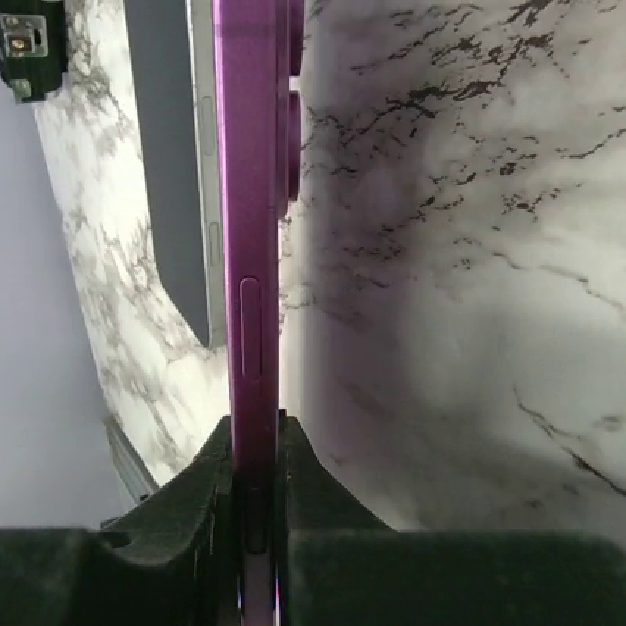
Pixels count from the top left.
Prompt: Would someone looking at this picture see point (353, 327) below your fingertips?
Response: no

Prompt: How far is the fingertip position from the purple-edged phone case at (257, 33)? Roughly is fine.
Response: 10 centimetres

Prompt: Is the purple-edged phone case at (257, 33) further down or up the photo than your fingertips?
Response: up

